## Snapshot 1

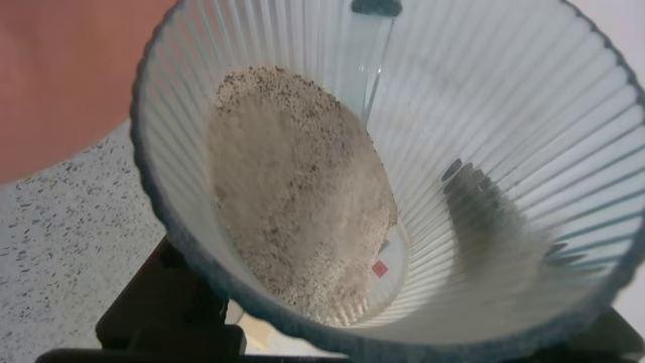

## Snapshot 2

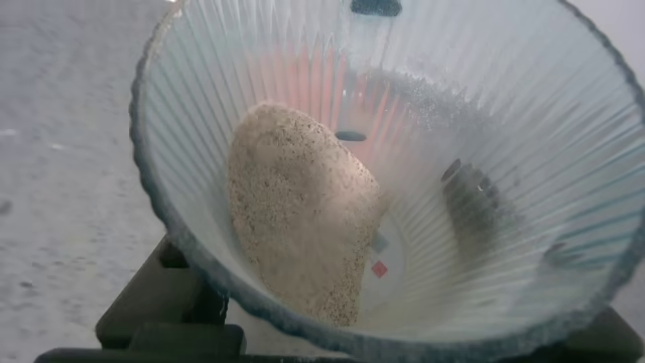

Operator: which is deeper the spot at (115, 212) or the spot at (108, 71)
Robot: the spot at (108, 71)
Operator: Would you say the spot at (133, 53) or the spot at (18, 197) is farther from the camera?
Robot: the spot at (133, 53)
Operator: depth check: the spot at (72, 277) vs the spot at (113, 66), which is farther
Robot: the spot at (113, 66)
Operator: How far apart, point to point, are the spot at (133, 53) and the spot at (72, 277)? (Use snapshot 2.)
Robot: 21.0 cm
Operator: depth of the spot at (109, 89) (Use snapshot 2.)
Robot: 29.0 cm
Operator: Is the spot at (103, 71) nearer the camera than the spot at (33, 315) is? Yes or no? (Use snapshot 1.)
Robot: yes
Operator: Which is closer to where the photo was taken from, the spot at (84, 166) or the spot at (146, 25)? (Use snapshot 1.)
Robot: the spot at (146, 25)
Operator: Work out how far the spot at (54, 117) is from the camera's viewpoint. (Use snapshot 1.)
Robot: 9.2 cm
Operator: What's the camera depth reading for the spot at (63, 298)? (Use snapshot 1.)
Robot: 23.2 cm
